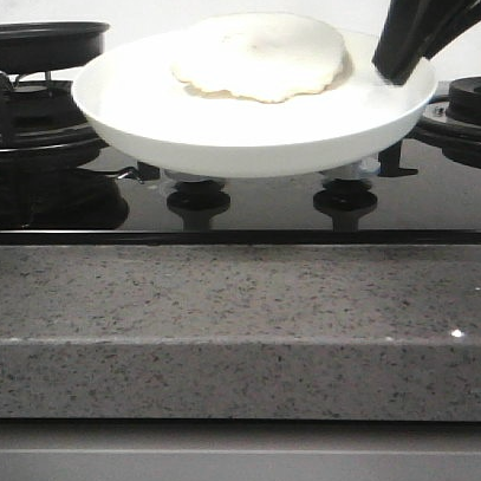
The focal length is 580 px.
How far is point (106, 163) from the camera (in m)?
0.83
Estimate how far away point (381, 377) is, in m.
0.24
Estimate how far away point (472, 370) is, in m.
0.23
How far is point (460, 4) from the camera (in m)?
0.29
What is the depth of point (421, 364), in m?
0.23
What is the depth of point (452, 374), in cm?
23.5
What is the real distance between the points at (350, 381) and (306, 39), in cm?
20.9
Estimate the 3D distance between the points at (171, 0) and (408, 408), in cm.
65.6
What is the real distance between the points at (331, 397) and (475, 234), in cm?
12.9
